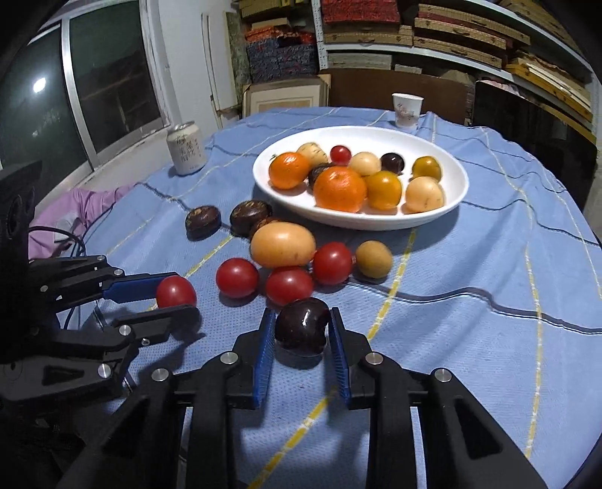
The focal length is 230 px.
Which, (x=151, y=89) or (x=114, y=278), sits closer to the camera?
(x=114, y=278)

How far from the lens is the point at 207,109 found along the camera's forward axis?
1.240 metres

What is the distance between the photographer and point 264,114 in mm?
621

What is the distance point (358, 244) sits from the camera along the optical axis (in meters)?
0.197

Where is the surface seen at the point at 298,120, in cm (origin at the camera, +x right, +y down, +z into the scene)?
(-1.0, -36.3, 54.3)

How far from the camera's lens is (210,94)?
47.02 inches

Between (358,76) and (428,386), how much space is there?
1496mm

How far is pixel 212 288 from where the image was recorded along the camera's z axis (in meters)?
0.178

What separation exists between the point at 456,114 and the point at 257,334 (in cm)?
144.6

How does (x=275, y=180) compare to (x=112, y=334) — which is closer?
(x=112, y=334)

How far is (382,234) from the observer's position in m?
0.202

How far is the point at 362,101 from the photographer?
3.661ft

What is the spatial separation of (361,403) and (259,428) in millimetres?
71

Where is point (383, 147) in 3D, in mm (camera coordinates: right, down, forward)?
(126, -172, 321)

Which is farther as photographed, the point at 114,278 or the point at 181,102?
the point at 181,102

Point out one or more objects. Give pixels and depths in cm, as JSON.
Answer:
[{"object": "dark purple plum", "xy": [301, 331], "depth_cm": 11.0}]

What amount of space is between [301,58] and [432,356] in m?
1.728

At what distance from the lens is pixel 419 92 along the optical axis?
930 mm
